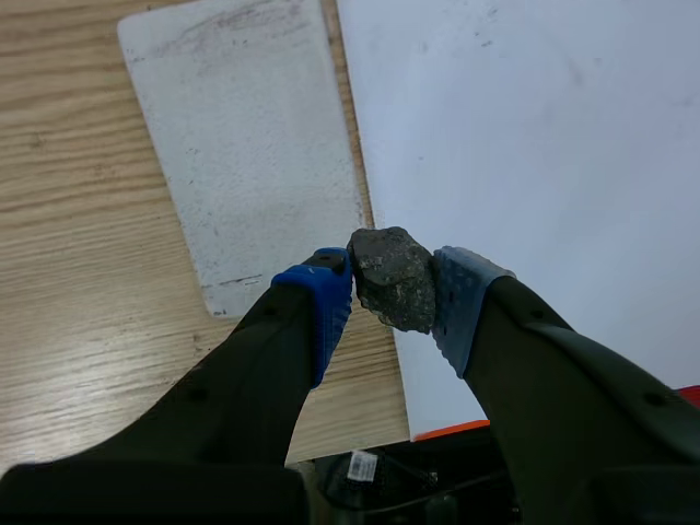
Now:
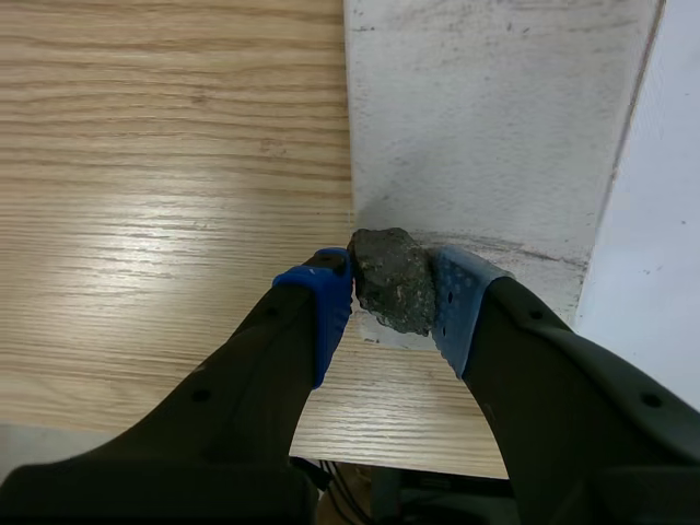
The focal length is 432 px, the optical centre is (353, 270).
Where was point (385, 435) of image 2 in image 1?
hidden
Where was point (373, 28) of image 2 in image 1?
[143, 59]
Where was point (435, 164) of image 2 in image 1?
[219, 147]
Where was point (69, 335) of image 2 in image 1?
out of view
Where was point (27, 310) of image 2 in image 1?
out of view
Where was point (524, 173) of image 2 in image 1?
[284, 139]
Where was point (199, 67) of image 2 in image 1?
[32, 118]
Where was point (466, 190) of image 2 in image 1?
[248, 162]
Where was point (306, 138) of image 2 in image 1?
[129, 157]
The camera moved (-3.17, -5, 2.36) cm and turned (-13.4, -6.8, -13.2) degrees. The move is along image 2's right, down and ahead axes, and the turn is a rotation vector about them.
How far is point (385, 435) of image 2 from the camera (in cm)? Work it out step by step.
Same point in image 1: hidden, so can't triangulate
Estimated depth: about 16.8 cm
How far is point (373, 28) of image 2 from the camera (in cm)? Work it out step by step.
Same point in image 1: (143, 59)
Lens distortion: small
Without the rotation = (143, 59) rotated by (13.4, 6.8, 13.2) degrees = (245, -115)
Disparity in y = -115 - 28 = -143 px
Pixels from centre = -115 - 270 = -385 px
Depth = (focal length * move down - pixels from centre * move ahead) / disparity = (432 * (-5) - (-385) * 2.36) / (-143) = (-2160 - (-908.6)) / (-143) = -1251.4 / (-143) = 8.8 cm
